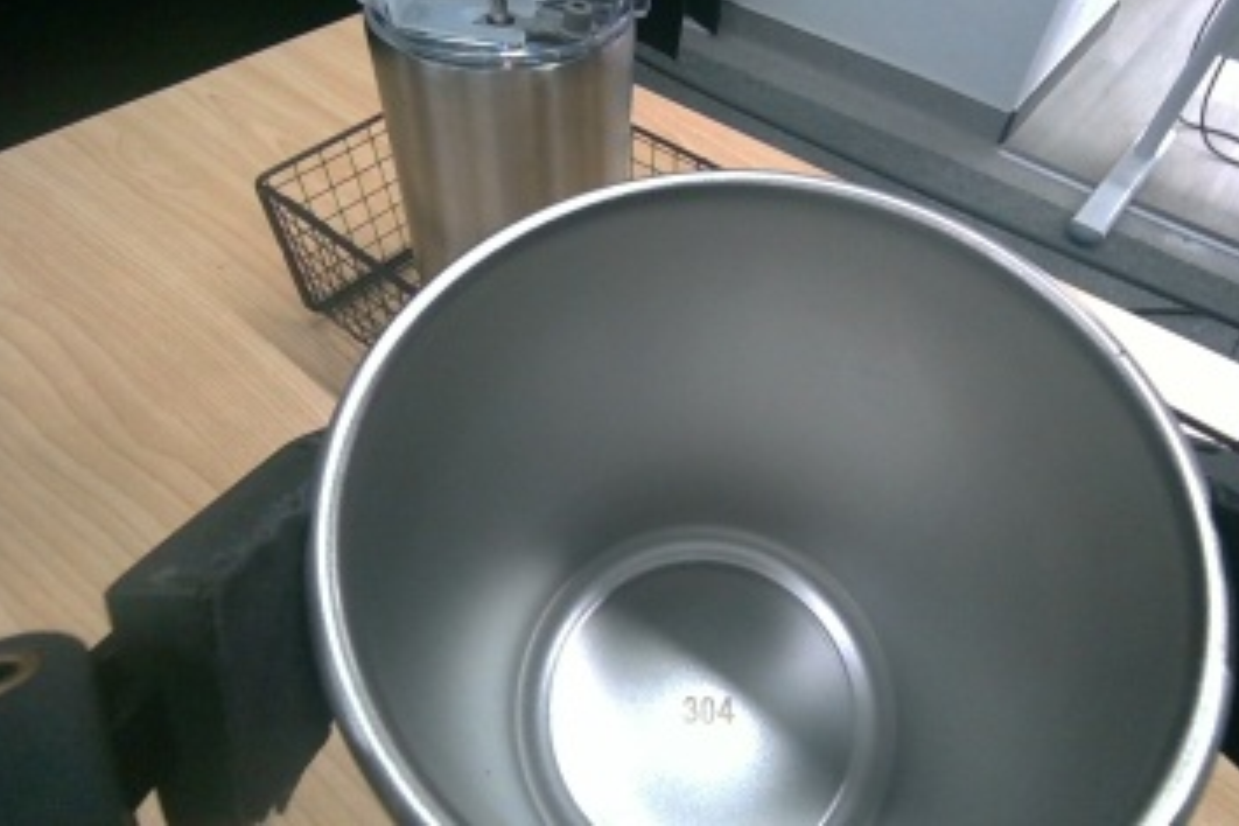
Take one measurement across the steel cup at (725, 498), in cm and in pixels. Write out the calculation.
Real size: about 8.0 cm
Edge pixels: (316, 498), (1205, 498)
Apparent size = 1205 - 316 = 889 px
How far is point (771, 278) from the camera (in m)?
0.094
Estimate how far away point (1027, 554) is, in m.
0.087
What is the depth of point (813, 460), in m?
0.106
